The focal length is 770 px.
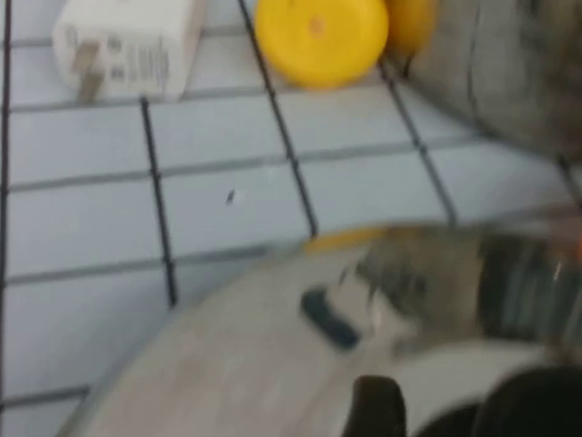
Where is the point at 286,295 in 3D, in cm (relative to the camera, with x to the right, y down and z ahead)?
(-0.1, 1.9, 18.8)

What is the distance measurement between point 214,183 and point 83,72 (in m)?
0.07

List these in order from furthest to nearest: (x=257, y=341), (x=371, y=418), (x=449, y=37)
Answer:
(x=449, y=37), (x=257, y=341), (x=371, y=418)

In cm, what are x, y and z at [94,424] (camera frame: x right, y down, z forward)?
(-4.0, 4.2, 16.0)

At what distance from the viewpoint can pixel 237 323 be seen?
7.10 inches

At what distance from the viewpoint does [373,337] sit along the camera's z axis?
183 millimetres

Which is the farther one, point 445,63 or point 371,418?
point 445,63

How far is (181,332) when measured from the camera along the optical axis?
178 millimetres

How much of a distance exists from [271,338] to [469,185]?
11.5cm

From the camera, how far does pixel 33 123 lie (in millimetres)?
268

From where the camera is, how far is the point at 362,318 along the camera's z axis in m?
0.19

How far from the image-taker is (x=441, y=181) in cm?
26.5

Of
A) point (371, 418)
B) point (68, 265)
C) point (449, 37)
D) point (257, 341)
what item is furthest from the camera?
point (449, 37)

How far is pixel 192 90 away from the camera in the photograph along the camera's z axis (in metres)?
0.29

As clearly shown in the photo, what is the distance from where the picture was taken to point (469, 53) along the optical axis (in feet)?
0.87

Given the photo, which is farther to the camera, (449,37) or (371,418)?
(449,37)

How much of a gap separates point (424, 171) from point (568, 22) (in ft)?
0.21

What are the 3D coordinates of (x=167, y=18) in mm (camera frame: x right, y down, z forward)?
(-43, -69, 271)

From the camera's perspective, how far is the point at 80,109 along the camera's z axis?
27.6 cm

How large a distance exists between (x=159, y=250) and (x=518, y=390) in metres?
0.14

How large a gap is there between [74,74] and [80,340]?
11.1 centimetres

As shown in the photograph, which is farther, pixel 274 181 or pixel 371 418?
pixel 274 181

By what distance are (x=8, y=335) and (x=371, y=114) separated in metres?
0.15
